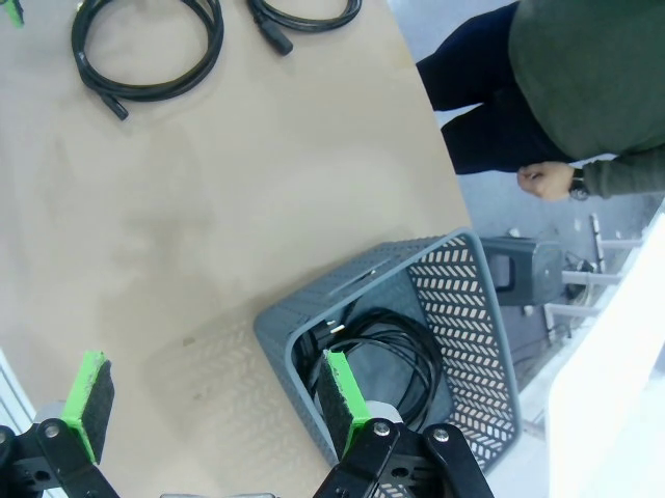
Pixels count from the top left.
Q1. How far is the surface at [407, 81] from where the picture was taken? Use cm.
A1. Approx. 38.7 centimeters.

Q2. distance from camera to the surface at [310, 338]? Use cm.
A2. Approx. 38.4 centimeters.

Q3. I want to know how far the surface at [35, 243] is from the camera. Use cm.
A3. Approx. 34.7 centimeters.

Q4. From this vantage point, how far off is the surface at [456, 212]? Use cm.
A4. Approx. 38.2 centimeters.

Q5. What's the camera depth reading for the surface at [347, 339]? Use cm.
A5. Approx. 39.5 centimeters.

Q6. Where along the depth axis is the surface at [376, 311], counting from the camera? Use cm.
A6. Approx. 41.9 centimeters.

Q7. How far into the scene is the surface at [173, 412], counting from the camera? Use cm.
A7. Approx. 37.4 centimeters.

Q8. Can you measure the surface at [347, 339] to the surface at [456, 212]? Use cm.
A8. Approx. 17.8 centimeters.

